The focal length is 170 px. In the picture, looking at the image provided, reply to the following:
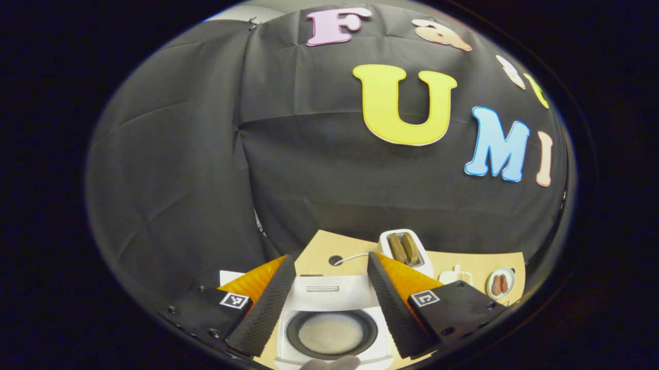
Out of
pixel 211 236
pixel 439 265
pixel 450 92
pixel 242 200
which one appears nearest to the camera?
pixel 450 92

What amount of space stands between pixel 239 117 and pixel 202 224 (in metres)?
0.592

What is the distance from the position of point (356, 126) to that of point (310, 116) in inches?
7.08

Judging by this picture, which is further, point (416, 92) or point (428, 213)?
point (428, 213)

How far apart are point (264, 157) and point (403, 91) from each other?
2.155ft

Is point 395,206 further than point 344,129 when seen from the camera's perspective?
Yes

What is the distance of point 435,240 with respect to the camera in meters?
0.667

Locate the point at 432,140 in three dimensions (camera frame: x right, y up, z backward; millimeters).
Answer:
(365, 187, -477)

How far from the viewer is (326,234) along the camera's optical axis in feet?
2.406

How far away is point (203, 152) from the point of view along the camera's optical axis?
0.519m

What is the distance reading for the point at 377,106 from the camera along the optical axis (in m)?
0.487

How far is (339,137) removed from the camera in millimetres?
584

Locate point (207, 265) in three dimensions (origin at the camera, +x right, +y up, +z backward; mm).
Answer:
(-591, -438, -543)

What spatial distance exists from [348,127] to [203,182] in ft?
2.098

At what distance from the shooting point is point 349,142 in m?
0.581

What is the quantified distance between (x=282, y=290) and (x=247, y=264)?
897 mm

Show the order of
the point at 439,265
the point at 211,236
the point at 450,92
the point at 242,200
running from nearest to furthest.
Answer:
the point at 450,92
the point at 439,265
the point at 211,236
the point at 242,200

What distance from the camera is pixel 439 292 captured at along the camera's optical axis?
0.201ft

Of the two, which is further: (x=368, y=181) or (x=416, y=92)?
(x=368, y=181)

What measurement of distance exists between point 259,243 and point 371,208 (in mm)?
674

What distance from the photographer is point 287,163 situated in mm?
691

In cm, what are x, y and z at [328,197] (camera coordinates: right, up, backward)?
(-0.3, -5.2, -70.9)

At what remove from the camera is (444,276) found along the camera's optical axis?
430mm
